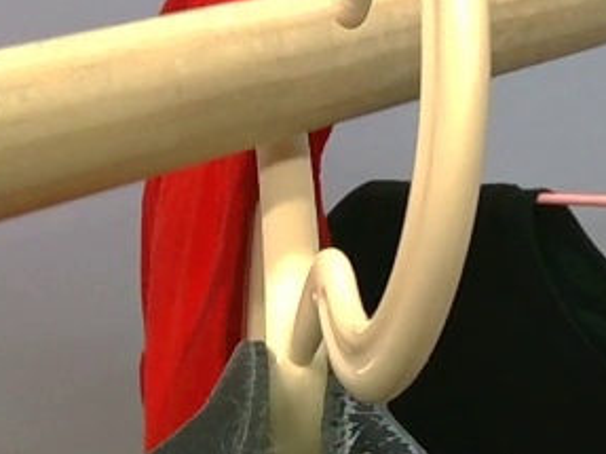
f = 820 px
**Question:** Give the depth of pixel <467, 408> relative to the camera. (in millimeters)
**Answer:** about 439 millimetres

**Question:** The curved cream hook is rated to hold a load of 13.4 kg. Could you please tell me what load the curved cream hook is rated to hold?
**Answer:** The curved cream hook is rated to hold 13.4 kg.

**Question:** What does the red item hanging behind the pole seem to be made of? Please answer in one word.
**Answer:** Fabric

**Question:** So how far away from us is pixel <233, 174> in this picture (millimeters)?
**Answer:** about 177 millimetres

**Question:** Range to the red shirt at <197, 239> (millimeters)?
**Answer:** about 185 millimetres

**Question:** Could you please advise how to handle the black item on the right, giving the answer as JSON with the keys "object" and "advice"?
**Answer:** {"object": "black item on the right", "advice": "Support it gently by the thin pink bar at its top and lift it slowly, so that it does not stretch or snag."}

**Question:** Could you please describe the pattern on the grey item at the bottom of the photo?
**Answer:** It has a mottled, speckled pattern of lighter and darker grey.

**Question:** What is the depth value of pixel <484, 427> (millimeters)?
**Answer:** about 435 millimetres

